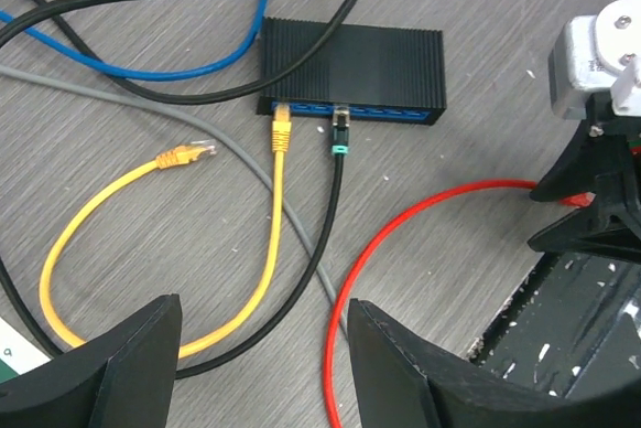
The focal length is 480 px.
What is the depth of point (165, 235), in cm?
34.0
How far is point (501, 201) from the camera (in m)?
0.367
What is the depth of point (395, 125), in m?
0.372
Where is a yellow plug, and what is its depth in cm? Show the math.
Location: (184, 154)
Endpoints: (156, 164), (215, 144)
Size in pixels = √((215 − 156)² + (164 − 144)²) = 62 px
Real size ≈ 4.4 cm
Depth = focal length × real size / size in pixels = 480 × 4.4 / 62 = 34.1 cm
